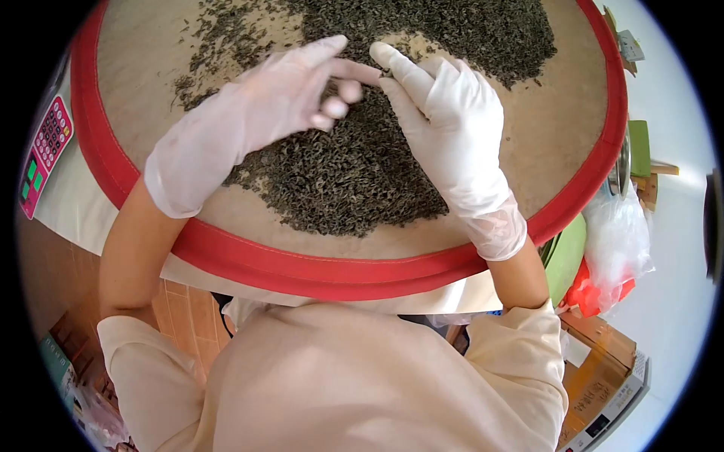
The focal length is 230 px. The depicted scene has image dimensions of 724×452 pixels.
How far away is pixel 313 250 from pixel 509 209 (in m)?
0.20

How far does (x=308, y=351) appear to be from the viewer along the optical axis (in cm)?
20.3

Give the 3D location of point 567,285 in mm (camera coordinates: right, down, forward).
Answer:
(543, 161, 451)

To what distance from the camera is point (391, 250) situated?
27.5 cm

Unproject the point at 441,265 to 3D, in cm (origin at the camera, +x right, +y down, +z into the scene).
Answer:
(8.6, 4.6, 26.8)

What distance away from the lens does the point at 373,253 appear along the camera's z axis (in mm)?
269

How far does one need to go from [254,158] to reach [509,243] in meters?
0.27

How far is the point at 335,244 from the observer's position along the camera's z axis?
25.7 cm

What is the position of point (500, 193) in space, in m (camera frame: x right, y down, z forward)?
(0.106, -0.027, 0.166)

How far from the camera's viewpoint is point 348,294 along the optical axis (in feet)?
0.80

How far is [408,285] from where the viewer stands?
0.26 m

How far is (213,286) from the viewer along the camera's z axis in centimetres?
25.1

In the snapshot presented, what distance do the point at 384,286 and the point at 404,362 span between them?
8.8 cm

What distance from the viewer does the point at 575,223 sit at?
0.40m

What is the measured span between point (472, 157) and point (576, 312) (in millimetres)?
1025

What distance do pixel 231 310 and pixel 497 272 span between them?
463mm

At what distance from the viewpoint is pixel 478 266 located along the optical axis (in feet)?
0.90
